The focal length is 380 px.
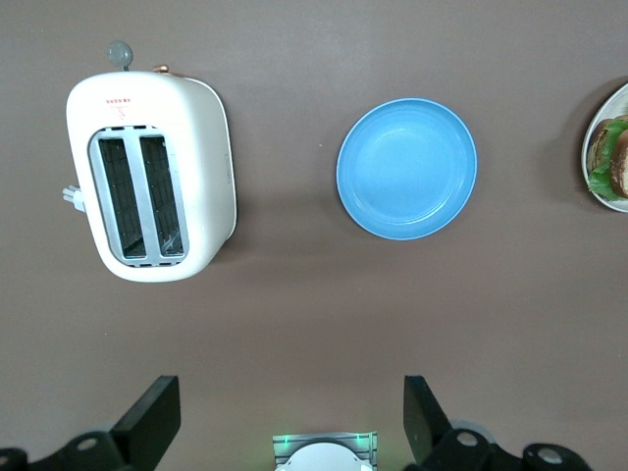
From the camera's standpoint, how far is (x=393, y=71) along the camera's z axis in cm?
51.4

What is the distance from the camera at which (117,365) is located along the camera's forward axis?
649 mm

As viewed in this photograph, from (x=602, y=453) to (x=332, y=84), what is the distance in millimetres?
849

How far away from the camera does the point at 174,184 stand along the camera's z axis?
1.287 feet

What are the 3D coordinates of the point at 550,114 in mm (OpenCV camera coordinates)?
(332, -179, 536)

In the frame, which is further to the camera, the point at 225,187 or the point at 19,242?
the point at 19,242

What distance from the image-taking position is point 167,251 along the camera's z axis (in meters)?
0.430

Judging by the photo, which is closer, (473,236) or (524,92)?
(524,92)

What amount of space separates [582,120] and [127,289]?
732 mm

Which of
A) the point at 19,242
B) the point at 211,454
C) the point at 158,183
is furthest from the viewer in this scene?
the point at 211,454

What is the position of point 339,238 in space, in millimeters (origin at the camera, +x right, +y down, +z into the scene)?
(33, -1, 586)

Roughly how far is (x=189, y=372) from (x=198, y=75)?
1.571 ft

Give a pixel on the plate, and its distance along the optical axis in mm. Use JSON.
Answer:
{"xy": [588, 147], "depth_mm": 547}

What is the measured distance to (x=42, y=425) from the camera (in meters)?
0.685

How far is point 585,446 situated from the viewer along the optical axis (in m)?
0.726

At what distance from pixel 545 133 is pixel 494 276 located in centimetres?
22.7

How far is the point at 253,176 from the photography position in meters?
0.553

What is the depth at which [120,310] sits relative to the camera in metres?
0.616

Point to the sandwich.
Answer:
(616,157)
